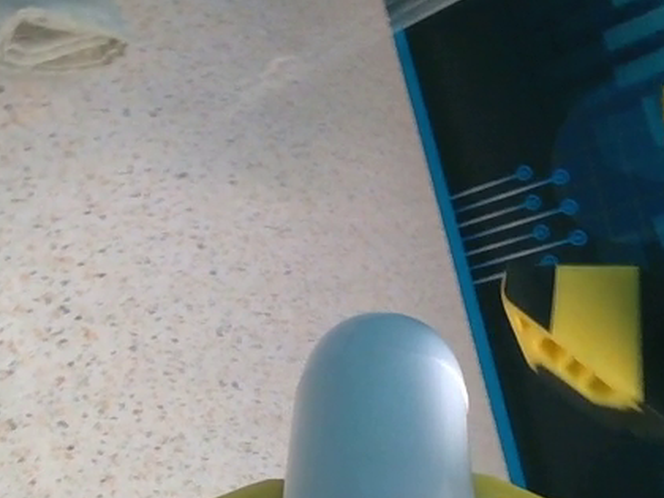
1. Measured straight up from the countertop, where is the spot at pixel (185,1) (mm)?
Its height is 0 millimetres.
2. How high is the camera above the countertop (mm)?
The camera is at 254 millimetres.
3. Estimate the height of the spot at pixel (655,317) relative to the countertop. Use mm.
It's 230 millimetres up.
